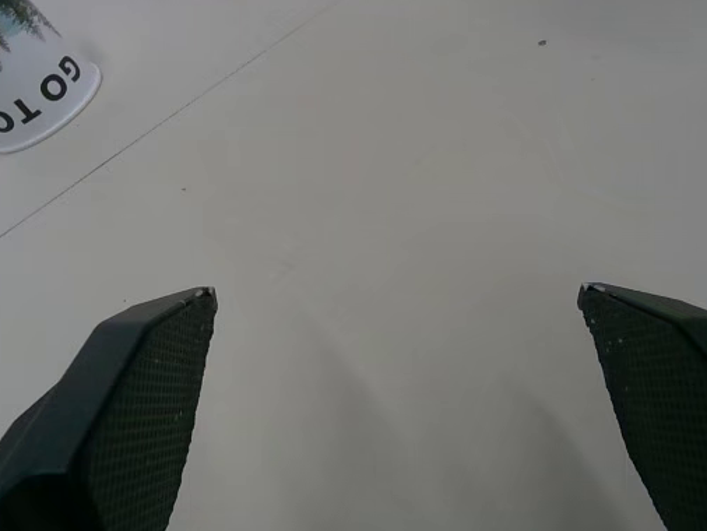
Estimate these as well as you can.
How far away from the viewer does the surface at (238, 229) sit?
[A] 11.6 cm
[B] 19.1 cm
[C] 7.0 cm
Answer: B
From the camera's viewpoint, is the surface at (503, 495) closer in than the surface at (246, 3)?
[A] Yes
[B] No
Answer: A
So how far is the surface at (285, 67) from the surface at (499, 362)?
[A] 18.0 cm
[B] 10.3 cm
Answer: A
What's the camera depth reading for the surface at (499, 362)?
[A] 12.7 cm
[B] 116.6 cm
[C] 55.7 cm
[D] 26.7 cm
Answer: A
Could you estimate how far the surface at (274, 7) is from the camera?
[A] 29.6 cm
[B] 55.9 cm
[C] 8.3 cm
[D] 15.6 cm
Answer: A
How much is the distance from the surface at (238, 229) to the surface at (274, 7)?
[A] 10.7 cm
[B] 25.3 cm
[C] 16.5 cm
Answer: C
the depth at the surface at (309, 477)?
[A] 3.9 cm
[B] 12.7 cm
[C] 7.1 cm
[D] 2.2 cm
Answer: B
